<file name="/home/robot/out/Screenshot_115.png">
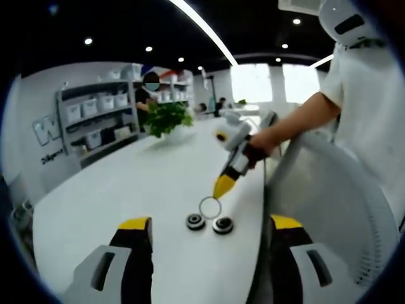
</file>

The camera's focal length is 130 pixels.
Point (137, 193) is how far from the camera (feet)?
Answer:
1.4
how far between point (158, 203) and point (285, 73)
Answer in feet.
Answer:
18.1
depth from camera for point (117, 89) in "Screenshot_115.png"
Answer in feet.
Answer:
6.9
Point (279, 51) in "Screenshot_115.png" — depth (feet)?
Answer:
9.4
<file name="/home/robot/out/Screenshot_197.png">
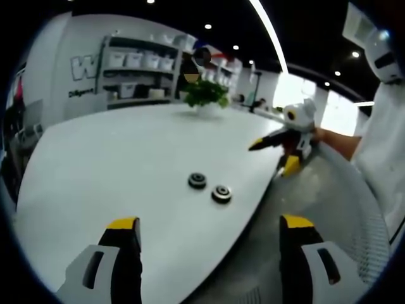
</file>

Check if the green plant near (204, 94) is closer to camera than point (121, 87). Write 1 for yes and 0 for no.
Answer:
1
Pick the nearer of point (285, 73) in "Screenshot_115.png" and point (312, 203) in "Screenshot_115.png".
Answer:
point (312, 203) in "Screenshot_115.png"
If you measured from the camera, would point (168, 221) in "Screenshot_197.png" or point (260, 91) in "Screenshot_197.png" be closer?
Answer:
point (168, 221) in "Screenshot_197.png"
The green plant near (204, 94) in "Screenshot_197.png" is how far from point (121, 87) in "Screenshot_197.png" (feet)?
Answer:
6.1
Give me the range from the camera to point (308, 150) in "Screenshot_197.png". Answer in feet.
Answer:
0.8
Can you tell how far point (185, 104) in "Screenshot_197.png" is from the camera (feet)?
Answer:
4.9
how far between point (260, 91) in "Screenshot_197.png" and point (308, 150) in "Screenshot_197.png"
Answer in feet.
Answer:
17.2
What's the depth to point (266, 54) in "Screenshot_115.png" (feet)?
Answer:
10.5
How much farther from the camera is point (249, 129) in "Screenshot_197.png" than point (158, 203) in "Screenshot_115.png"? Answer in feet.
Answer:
1.8
